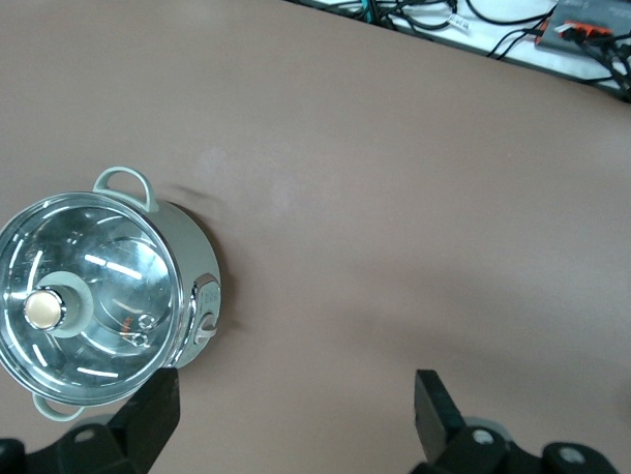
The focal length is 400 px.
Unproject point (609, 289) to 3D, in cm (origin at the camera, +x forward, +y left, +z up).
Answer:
(51.4, -38.6, -6.9)

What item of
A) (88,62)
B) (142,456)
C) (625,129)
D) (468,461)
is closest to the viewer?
(468,461)

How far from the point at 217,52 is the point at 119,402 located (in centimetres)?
52.7

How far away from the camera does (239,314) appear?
57.1 centimetres

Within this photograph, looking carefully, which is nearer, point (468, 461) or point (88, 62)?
point (468, 461)

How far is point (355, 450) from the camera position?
554mm

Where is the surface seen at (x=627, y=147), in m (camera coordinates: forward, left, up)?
(0.511, -0.406, 0.116)

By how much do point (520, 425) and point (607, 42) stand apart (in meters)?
0.51

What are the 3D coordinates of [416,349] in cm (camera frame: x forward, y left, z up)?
(54.3, -13.8, -15.3)

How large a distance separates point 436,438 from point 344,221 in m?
0.44

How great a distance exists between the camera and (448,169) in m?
0.54

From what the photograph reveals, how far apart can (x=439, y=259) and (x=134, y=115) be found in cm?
47.9

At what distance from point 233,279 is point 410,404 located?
0.983 feet

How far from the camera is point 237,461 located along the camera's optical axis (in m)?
0.57

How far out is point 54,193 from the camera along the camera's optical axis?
0.60 meters

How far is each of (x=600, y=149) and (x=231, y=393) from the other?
1.976 ft

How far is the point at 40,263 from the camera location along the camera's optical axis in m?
0.49

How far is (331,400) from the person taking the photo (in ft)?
1.83

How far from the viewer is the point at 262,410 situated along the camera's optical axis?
569 mm

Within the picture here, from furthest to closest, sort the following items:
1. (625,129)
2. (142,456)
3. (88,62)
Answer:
(88,62) > (625,129) > (142,456)

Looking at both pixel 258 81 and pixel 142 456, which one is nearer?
pixel 142 456

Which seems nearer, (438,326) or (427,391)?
(427,391)

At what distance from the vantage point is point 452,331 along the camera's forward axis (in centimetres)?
53.7
